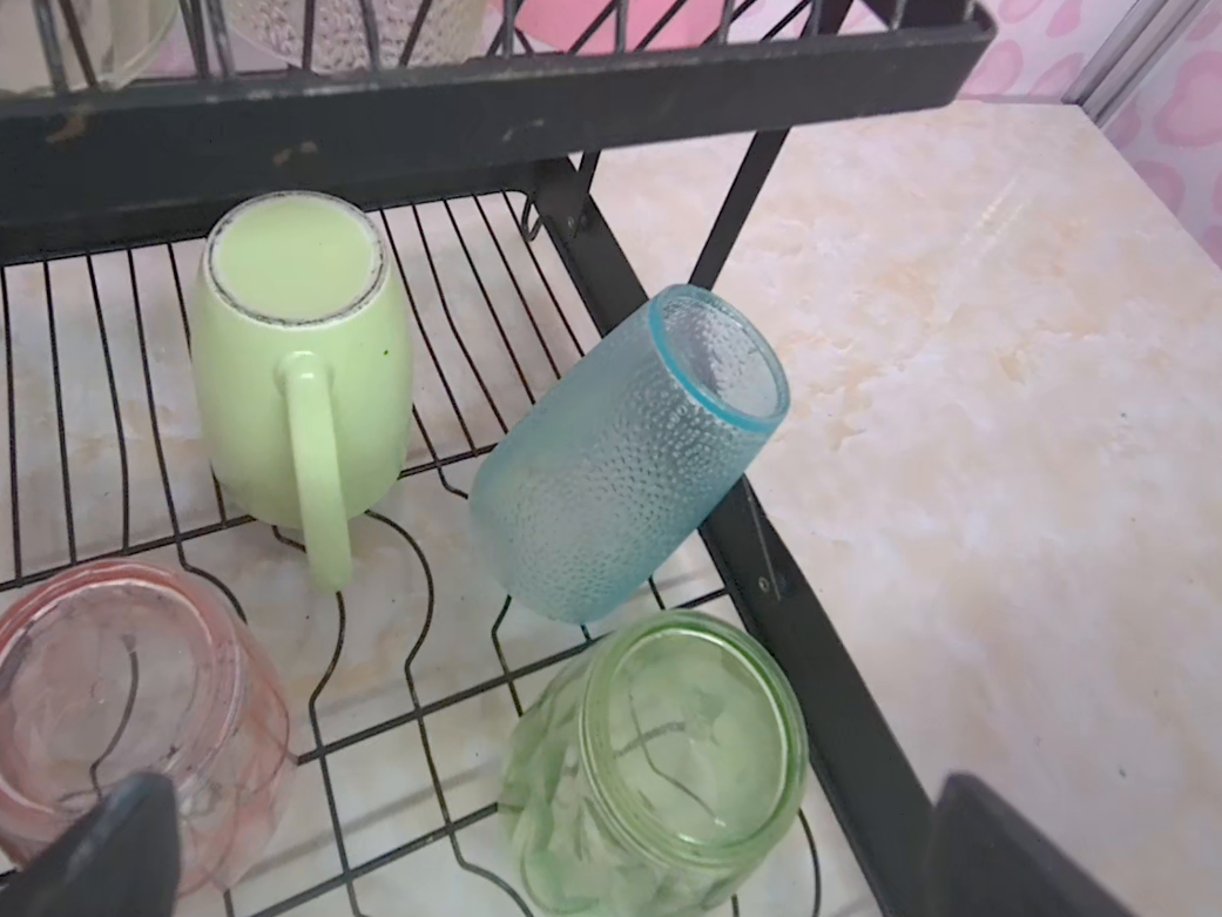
Which of the leaning teal cup at (618, 459) or the pale green mug could be slid left, as the camera sees it, without getting any closer to the other?
the pale green mug
In image pixels, stepping by dx = x of the leaning teal cup at (618, 459) minus x of the pale green mug moves you which way, left or right?
right
To slide the pink-orange cup at (116, 714) toward the centre of the photo, which side of it should you push on, left or right?
left
Would lifting the pink-orange cup at (116, 714) straight up in the picture leave it on the left side of the image?
yes
